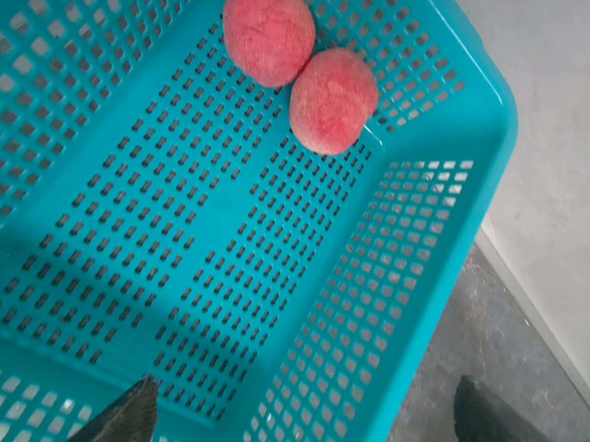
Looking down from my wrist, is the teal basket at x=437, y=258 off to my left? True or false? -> False
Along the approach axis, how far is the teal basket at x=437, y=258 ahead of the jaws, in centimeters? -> Around 10.9 centimeters
